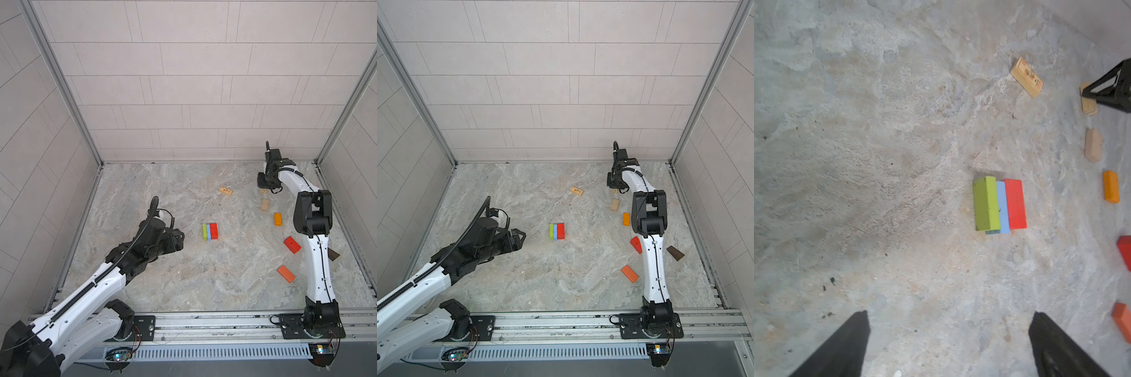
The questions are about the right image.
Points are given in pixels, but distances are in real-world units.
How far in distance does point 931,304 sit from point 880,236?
0.285 feet

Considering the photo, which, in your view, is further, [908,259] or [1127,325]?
[1127,325]

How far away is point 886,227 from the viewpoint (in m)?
0.22

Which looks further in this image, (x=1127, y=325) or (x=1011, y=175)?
(x=1127, y=325)

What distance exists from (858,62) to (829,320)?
248 mm

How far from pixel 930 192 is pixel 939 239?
53 millimetres

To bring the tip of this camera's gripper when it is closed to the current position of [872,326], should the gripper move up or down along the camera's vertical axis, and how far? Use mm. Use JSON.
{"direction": "down", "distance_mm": 65}

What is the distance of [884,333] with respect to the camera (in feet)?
0.64

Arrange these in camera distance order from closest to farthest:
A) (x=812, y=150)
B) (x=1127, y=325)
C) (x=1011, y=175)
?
(x=812, y=150) < (x=1011, y=175) < (x=1127, y=325)

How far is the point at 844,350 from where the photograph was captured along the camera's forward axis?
0.07m

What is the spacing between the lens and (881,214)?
8.61 inches

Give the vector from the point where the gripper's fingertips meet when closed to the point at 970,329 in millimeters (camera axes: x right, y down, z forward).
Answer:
(31, 95, 141)

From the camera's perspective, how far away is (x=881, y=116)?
244mm

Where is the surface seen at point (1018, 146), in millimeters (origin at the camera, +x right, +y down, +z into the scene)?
(120, -60, 333)

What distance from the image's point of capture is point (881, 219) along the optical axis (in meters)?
0.22

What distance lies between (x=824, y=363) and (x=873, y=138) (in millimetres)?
203

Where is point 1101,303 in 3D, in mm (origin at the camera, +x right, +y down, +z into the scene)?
(272, 184, 341)

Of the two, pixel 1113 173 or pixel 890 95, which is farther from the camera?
pixel 1113 173

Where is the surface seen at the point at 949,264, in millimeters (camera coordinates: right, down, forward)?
(8, 83, 238)

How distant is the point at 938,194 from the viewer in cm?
25.3

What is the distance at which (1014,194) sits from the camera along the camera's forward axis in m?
0.27

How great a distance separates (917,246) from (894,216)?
0.04m

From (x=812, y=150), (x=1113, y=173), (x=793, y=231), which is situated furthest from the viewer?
(x=1113, y=173)

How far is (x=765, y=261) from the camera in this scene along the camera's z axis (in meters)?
0.17

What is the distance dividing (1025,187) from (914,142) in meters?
0.18

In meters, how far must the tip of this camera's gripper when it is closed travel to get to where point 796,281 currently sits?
0.15

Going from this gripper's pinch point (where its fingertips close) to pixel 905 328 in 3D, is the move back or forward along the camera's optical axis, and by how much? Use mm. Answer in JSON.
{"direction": "forward", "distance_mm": 112}
